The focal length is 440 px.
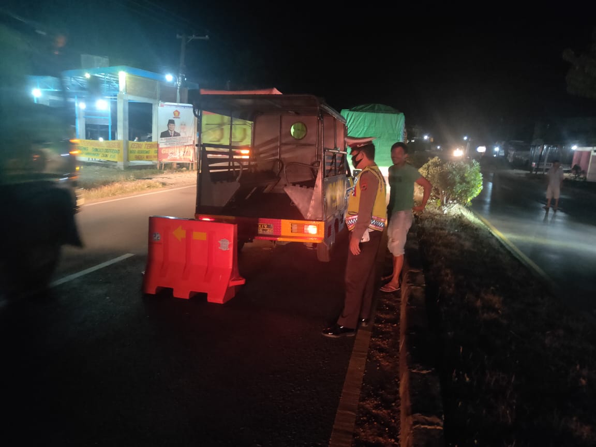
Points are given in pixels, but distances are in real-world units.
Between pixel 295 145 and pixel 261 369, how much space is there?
19.0ft

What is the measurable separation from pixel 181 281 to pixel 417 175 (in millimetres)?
3207

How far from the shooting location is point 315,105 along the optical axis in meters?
5.89

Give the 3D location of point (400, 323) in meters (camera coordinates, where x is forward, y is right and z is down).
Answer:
(4.80, 1.13, 1.09)

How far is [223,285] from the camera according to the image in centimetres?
520

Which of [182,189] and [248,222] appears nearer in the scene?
[248,222]

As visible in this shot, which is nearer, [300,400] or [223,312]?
[300,400]

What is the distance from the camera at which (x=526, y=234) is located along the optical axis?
11148 millimetres

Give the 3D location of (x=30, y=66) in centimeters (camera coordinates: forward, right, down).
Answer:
(588, -359, -210)

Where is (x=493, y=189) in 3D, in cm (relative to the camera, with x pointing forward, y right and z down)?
(2320, 1039, -180)

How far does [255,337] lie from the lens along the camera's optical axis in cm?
445

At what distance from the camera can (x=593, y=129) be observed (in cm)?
3381

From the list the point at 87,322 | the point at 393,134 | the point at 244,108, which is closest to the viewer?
the point at 87,322

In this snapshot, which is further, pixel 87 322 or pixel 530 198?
pixel 530 198

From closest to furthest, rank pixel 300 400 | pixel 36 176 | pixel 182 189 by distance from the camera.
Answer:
pixel 300 400
pixel 36 176
pixel 182 189

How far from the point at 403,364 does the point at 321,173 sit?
307cm

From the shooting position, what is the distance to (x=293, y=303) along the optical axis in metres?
5.43

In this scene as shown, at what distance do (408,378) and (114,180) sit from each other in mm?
15654

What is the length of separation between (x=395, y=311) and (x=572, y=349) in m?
1.85

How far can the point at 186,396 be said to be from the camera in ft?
11.1

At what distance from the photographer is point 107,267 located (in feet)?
21.1

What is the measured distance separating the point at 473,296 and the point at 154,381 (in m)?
4.06

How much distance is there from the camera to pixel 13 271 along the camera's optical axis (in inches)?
226
